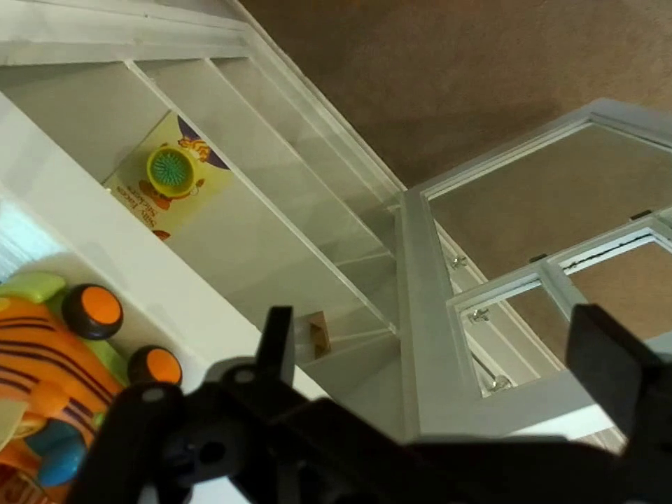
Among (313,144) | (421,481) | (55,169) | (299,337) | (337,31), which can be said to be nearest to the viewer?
(421,481)

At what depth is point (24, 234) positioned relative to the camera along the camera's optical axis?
249 mm

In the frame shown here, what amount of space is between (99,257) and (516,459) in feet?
0.758

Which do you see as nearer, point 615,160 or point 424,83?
point 615,160

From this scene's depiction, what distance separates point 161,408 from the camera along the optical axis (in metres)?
0.103

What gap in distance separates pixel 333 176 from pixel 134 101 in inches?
21.75

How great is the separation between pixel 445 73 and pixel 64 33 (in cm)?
93.5

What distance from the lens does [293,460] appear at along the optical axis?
9.2cm

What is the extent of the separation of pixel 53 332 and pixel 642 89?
133.3 centimetres

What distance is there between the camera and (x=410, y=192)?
3.770 ft

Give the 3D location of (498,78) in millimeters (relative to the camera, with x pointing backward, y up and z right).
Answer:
(-1200, 406, 380)

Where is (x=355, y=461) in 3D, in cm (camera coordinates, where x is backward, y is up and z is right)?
(-8.2, -3.4, 0.3)

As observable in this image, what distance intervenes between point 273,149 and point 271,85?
25.7 cm

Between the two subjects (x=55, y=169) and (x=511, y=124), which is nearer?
(x=55, y=169)

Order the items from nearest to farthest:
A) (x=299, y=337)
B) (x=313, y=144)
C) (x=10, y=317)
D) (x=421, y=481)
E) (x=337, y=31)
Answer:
1. (x=421, y=481)
2. (x=10, y=317)
3. (x=299, y=337)
4. (x=313, y=144)
5. (x=337, y=31)

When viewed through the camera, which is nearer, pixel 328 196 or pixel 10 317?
pixel 10 317

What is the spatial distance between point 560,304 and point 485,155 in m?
0.685

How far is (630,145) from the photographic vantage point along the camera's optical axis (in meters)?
0.872

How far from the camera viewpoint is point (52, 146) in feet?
0.933

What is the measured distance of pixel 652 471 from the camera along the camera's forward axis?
7.7 cm

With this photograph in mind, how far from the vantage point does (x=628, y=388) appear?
0.419 feet

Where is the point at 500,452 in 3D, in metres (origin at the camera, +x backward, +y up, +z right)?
(-0.092, -0.036, 0.030)

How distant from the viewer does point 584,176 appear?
93.0 cm
